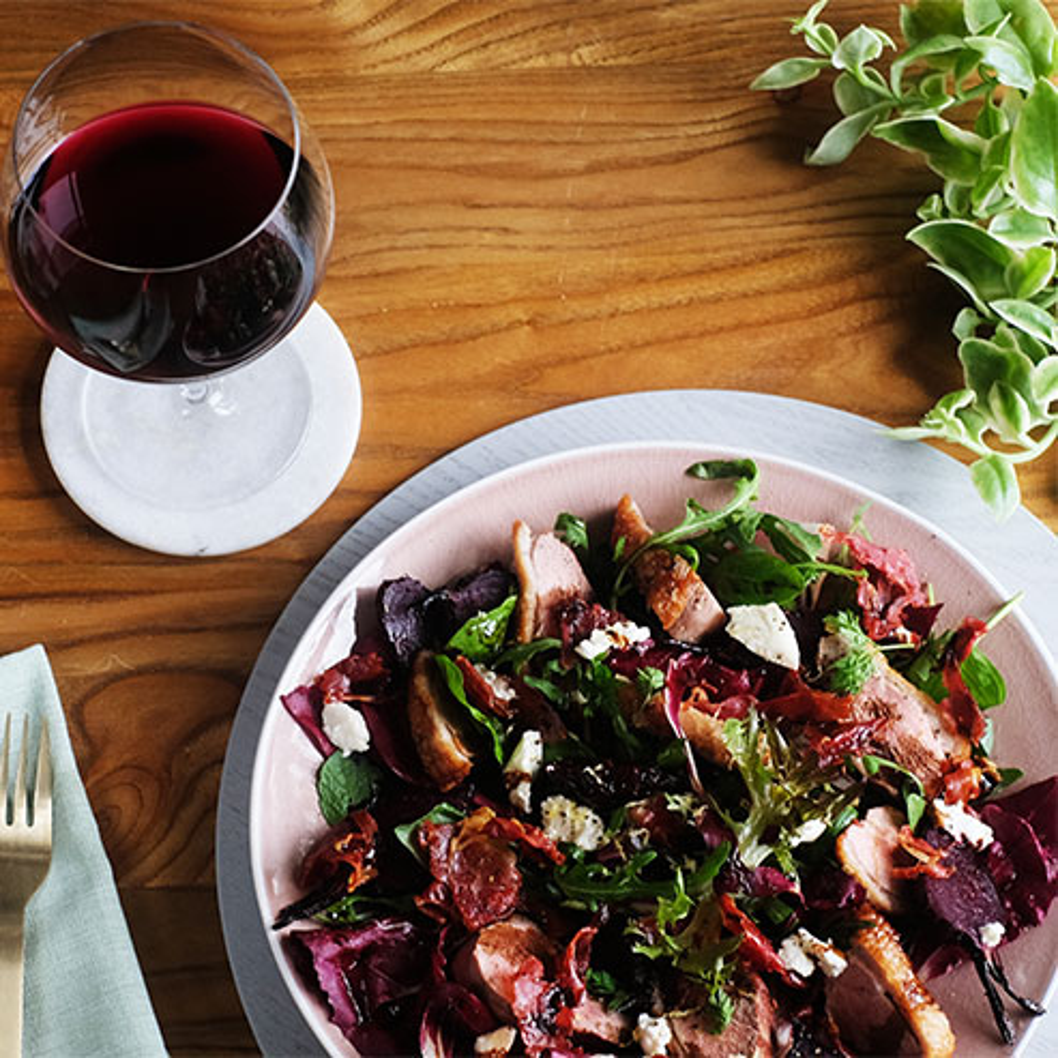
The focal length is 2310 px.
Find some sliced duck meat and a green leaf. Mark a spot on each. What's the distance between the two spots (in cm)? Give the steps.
Sliced duck meat: at (904, 722), depth ≈ 72.0 cm
Green leaf: at (936, 144), depth ≈ 79.1 cm
Gap in the image plane ≈ 19.4 cm
Depth gap = 79.1 - 72.0 = 7.1 cm
Straight-line distance = √(gap in the image plane² + depth gap²) = √(19.4² + 7.1²) = 20.7 cm
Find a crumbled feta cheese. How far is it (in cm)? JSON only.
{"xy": [524, 769], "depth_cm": 70.9}
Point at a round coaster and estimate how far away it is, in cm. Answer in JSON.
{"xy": [207, 445], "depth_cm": 76.5}
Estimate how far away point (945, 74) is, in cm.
79.8
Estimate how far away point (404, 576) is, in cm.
73.5
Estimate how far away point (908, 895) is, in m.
0.717
